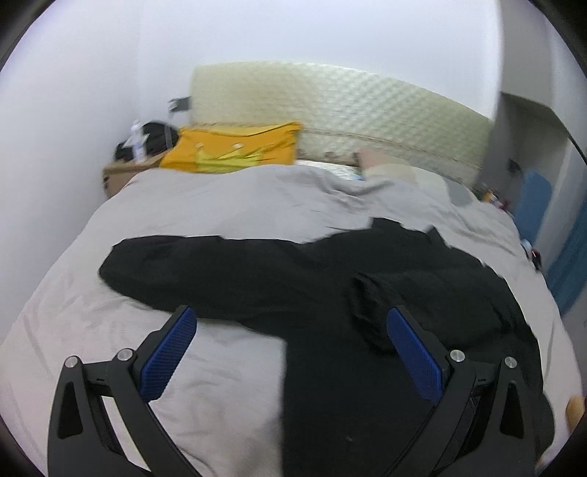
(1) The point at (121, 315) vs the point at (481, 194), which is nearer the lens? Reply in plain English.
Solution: The nearer one is the point at (121, 315).
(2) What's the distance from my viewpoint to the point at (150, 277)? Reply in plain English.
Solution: I'd estimate 35.4 centimetres.
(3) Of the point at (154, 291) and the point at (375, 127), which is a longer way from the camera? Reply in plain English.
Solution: The more distant is the point at (375, 127).
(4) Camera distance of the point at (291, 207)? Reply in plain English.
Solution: Depth: 59.7 centimetres.
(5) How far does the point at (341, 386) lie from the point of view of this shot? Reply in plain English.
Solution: 25.0 centimetres or so.
